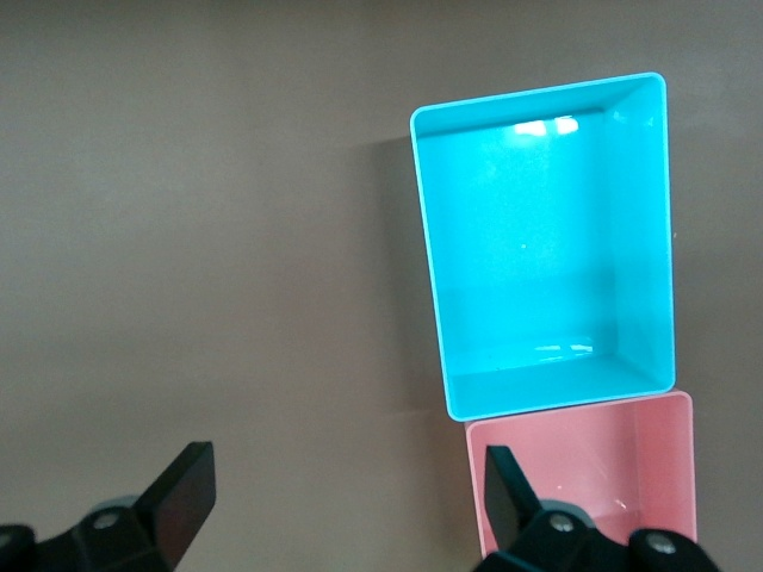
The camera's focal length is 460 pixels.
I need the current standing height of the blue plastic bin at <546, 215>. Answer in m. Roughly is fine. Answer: approximately 0.09 m
